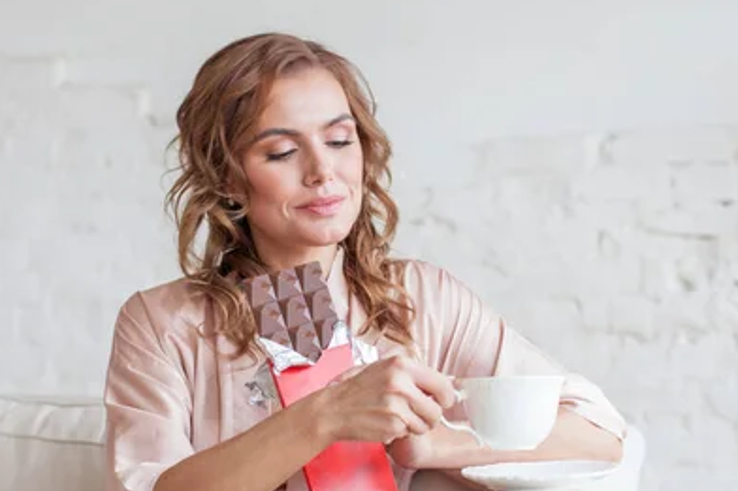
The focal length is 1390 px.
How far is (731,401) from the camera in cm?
276

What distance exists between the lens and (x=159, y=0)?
3.09m

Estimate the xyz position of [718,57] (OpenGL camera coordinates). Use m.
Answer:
(0.68, 0.37, -2.76)

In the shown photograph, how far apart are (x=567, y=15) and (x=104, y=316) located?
1.20 meters

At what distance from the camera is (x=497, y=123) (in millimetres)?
2875

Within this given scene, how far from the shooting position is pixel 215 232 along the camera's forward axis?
196 centimetres

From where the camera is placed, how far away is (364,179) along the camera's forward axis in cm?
201

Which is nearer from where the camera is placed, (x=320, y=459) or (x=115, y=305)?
(x=320, y=459)

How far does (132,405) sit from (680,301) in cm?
136

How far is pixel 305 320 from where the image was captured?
1698 millimetres

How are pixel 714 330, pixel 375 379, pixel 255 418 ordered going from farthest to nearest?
pixel 714 330
pixel 255 418
pixel 375 379

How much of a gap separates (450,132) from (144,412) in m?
1.31

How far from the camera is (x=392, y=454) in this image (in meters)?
1.75

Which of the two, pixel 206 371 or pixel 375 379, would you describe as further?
pixel 206 371

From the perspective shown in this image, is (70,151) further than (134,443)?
Yes

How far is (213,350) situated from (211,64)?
391mm

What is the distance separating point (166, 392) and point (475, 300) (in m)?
0.47

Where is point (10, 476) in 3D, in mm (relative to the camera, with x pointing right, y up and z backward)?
(-576, -372, -2208)

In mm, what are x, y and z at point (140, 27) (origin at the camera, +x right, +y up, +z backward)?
(-509, 486, -3103)

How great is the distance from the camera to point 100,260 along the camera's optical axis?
3117 mm

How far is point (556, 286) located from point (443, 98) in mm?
454

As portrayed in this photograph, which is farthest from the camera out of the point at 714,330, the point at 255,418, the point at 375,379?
the point at 714,330

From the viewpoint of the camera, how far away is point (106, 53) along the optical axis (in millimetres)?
3125
